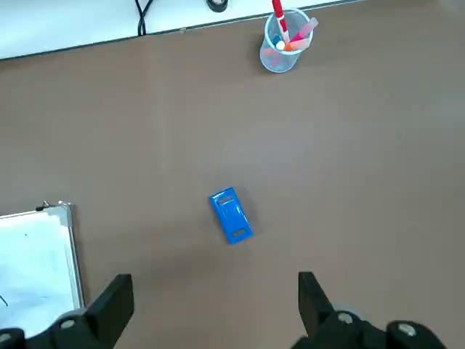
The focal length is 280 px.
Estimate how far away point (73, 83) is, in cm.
60.0
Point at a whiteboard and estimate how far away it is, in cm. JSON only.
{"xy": [41, 289], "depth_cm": 57.6}
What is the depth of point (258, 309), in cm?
59.4
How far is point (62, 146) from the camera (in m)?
0.598
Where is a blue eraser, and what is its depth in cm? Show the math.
Position in the image: (225, 201)
Endpoints: (220, 191), (242, 240)
Size in the image = √((242 − 220)² + (240 − 191)²) = 54 px
Physical size ≈ 10.8 cm
Depth = focal length × physical size ÷ size in the image = 280 × 10.8 ÷ 54 = 56.0 cm
